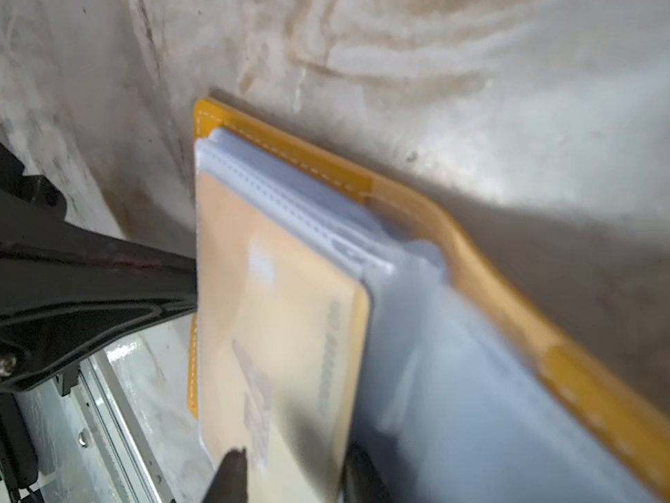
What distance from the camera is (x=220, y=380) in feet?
0.400

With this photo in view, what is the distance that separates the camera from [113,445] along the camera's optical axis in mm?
279

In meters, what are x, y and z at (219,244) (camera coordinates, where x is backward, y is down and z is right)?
(-0.106, -0.002, -0.027)

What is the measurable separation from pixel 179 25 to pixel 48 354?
0.334 feet

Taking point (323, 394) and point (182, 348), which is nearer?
point (323, 394)

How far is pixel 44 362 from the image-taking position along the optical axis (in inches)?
5.54

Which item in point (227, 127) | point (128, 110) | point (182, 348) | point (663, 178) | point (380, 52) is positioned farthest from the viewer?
point (182, 348)

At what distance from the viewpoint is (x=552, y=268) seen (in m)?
0.069

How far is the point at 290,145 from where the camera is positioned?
0.096 meters

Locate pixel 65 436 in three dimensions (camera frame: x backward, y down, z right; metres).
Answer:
(-0.370, 0.138, -0.218)

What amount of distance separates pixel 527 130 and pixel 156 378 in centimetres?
17.9

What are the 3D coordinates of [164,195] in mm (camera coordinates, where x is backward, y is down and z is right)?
(-148, -18, -57)

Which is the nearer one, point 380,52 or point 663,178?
point 663,178

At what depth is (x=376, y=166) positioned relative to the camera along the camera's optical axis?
8.6 cm

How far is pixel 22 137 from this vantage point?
26.0cm

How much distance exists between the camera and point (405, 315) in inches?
3.09

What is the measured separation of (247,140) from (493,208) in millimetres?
57

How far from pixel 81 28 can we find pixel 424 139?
150 millimetres

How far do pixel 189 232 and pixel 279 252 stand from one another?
0.209 ft

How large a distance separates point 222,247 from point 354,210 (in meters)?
0.037

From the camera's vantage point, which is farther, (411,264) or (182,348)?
(182,348)

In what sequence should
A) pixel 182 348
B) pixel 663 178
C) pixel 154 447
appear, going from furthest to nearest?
pixel 154 447 > pixel 182 348 > pixel 663 178

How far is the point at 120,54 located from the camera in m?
0.144
